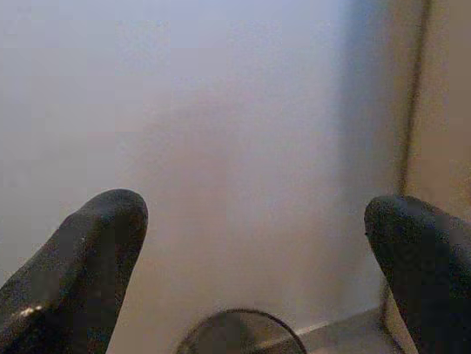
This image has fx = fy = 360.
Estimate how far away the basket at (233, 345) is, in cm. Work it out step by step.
Actual span: about 26.6 cm
Opposite edges: (178, 345), (303, 345)
Span in the image = 303 - 178 = 125 px
Distance = focal length * actual span / span in the image = 360 * 26.6 / 125 = 76.6 cm
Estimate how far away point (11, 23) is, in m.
0.346
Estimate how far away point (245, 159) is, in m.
0.507
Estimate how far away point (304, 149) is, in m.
0.527
